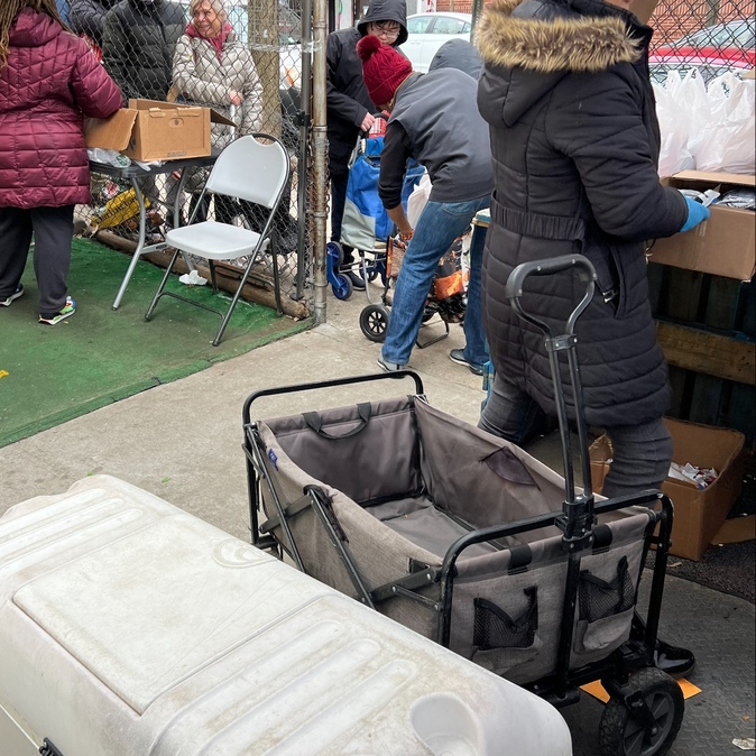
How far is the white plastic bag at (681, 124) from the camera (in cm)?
295.1
